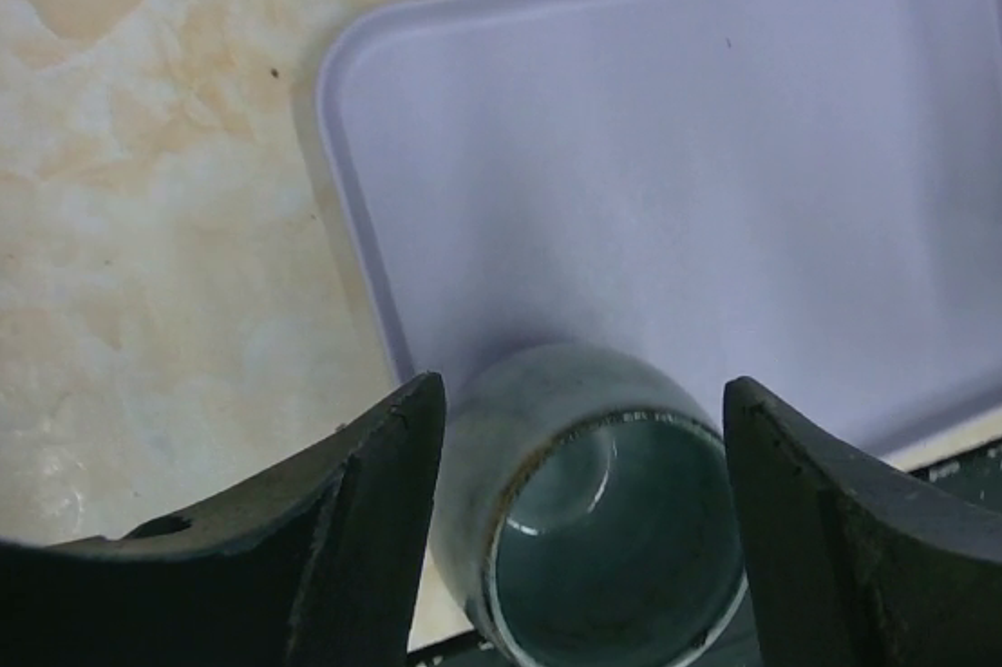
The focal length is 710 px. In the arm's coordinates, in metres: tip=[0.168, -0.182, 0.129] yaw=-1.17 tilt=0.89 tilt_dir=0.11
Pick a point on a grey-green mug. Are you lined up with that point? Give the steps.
Grey-green mug: pixel (585, 546)
Spot straight below the gripper: (517, 362)
Offset right in the image ≈ 0.029 m
Offset up in the image ≈ -0.069 m
Image right, in the arm's axes = (cos(yaw), sin(yaw)) = (cos(-1.17), sin(-1.17)) = (0.390, -0.921)
Image up, in the arm's axes = (-sin(yaw), cos(yaw)) = (0.921, 0.390)
Move = offset right × image right + offset up × image up = 0.029 × (0.390, -0.921) + (-0.069) × (0.921, 0.390) = (-0.052, -0.054) m
Goal = tip + move = (0.168, -0.182) + (-0.052, -0.054) = (0.116, -0.236) m
Distance to move = √((-0.052)² + (-0.054)²) = 0.075 m
Lined up (within 0.02 m)? 0.075 ≥ 0.02, so no
